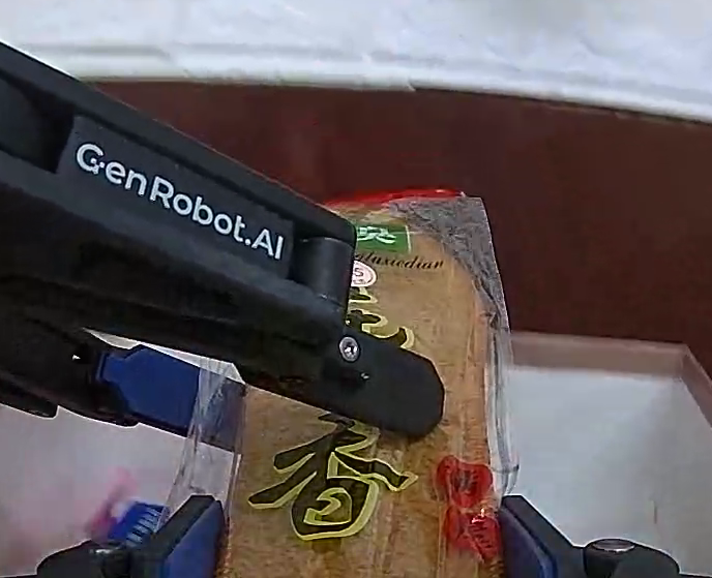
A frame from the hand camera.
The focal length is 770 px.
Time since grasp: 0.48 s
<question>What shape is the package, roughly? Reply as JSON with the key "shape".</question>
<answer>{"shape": "rectangular"}</answer>
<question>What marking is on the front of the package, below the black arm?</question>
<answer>A large black character outlined in yellow</answer>
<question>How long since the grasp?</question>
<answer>0.48 s</answer>
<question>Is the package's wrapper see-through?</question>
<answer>Yes, the wrapper is clear plastic.</answer>
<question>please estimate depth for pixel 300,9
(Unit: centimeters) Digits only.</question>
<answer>38.4</answer>
